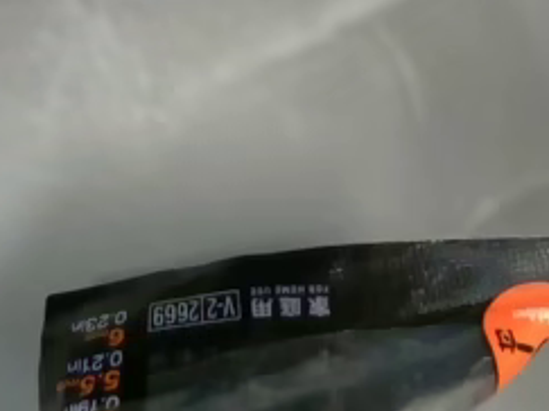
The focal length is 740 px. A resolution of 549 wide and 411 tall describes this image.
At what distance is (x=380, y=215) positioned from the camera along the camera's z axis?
0.12 m

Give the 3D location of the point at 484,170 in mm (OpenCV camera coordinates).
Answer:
(34, -6, 119)

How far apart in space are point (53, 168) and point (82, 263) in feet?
0.04

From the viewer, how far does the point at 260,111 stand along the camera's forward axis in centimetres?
11.0

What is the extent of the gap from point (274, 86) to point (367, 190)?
0.070ft

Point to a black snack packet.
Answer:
(319, 353)

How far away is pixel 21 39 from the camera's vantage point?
4.02 inches

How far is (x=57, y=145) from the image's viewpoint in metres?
0.10

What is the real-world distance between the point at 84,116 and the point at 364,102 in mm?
41

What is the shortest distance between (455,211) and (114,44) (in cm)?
5.8

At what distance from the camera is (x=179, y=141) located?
0.11m

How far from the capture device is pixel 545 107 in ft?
0.40

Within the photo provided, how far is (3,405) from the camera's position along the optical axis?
104 millimetres

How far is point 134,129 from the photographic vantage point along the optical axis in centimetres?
10.6

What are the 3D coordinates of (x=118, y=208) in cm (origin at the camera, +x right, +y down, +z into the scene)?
(-2.2, 0.1, 10.6)
